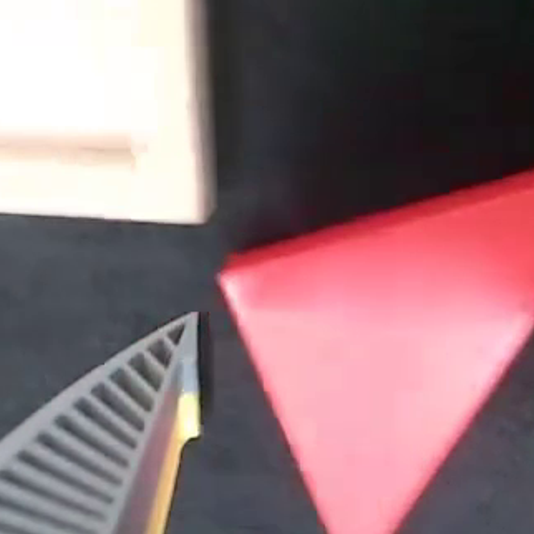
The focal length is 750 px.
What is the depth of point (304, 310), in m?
0.133
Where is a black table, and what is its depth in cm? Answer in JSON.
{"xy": [480, 0], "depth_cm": 11.2}
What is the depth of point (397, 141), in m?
0.124
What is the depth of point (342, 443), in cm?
14.2
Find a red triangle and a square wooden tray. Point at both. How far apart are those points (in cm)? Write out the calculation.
Red triangle: pixel (430, 272), depth ≈ 12.5 cm
Square wooden tray: pixel (168, 83), depth ≈ 12.1 cm
Difference across the image ≈ 5.3 cm
Depth difference = 12.5 - 12.1 = 0.4 cm
Straight-line distance = √(difference across the image² + depth difference²) = √(5.3² + 0.4²) = 5.3 cm
